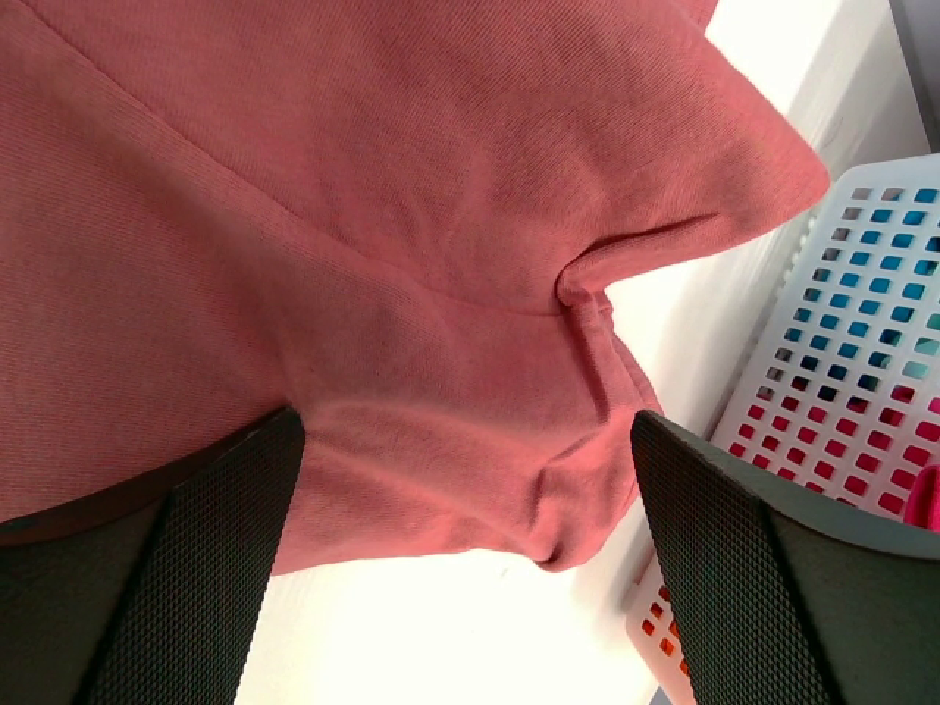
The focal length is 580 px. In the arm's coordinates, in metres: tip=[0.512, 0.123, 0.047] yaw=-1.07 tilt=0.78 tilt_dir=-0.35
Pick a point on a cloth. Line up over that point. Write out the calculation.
Cloth: pixel (360, 213)
Going straight down, the gripper lands at: (450, 413)
Offset right in the image ≈ -0.014 m
Offset up in the image ≈ 0.051 m
Image right, in the arm's axes = (cos(yaw), sin(yaw)) = (cos(-1.07), sin(-1.07)) = (0.480, -0.877)
Image up, in the arm's axes = (-sin(yaw), cos(yaw)) = (0.877, 0.480)
Move = offset right × image right + offset up × image up = -0.014 × (0.480, -0.877) + 0.051 × (0.877, 0.480) = (0.038, 0.037) m
New position = tip + move = (0.512, 0.123) + (0.038, 0.037) = (0.550, 0.160) m
Length of the move = √(0.038² + 0.037²) = 0.053 m
Already lined up (within 0.02 m)? 0.053 ≥ 0.02, so no
